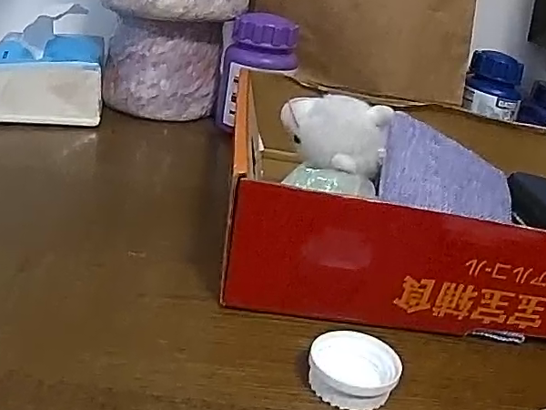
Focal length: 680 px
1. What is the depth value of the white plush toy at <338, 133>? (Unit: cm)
36.4 centimetres
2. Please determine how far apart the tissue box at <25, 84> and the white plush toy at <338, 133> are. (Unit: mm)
278 millimetres
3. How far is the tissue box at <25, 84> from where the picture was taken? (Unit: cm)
50.9 centimetres
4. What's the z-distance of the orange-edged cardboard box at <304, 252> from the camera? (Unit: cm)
31.5 centimetres
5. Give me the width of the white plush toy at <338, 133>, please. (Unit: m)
0.060 metres
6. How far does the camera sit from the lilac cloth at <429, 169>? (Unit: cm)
38.6 centimetres
